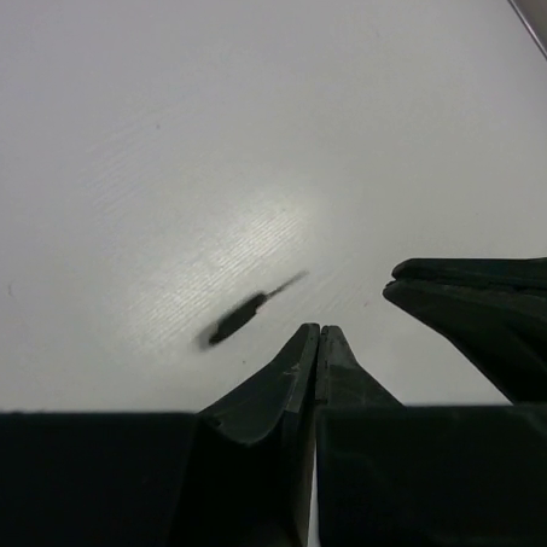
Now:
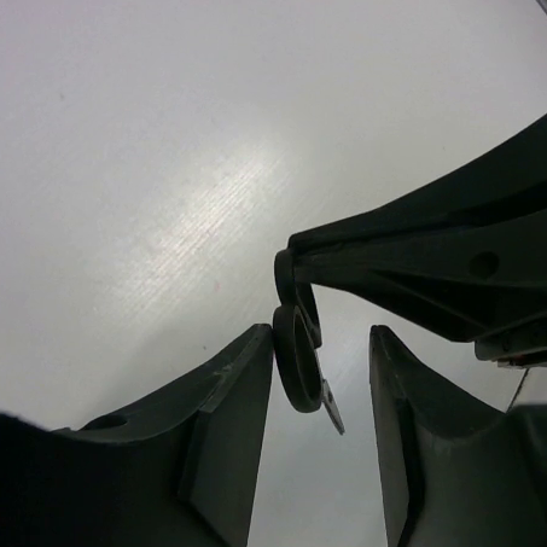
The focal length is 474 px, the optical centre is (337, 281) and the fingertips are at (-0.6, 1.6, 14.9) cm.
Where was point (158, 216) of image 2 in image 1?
[221, 238]
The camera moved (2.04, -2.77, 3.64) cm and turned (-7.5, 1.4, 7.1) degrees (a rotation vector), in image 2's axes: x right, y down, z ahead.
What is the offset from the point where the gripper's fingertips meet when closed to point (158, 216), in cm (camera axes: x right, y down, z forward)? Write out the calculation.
In image 1: (221, 238)
Lens distortion: small
Corrected for the turn = (221, 238) rotated by (7.5, -1.4, -7.1) degrees = (198, 190)
Shift in x = 198 − 158 = 40 px
Pixels from centre = 198 − 337 = -139 px
Depth = (focal length × move right − pixels from centre × move ahead) ÷ shift = (474 × 2.04 − (-139) × 3.64) ÷ 40 = (966.96 − (-505.96)) ÷ 40 = 1472.92 ÷ 40 = 36.8 cm
Right of the camera = (x − centre x) × depth ÷ focal length = (158 − 337) × 36.8 ÷ 474 = -13.9 cm
Down from the camera = (y − centre y) × depth ÷ focal length = (216 − 281) × 36.8 ÷ 474 = -5.0 cm
From the fingertips = (right, down, depth) − fingertips = (-13.9, -5.0, 36.8) − (-0.6, 1.6, 14.9) = (-13.3, -6.6, 21.9) cm
Would closing now pinch that exact spot? no
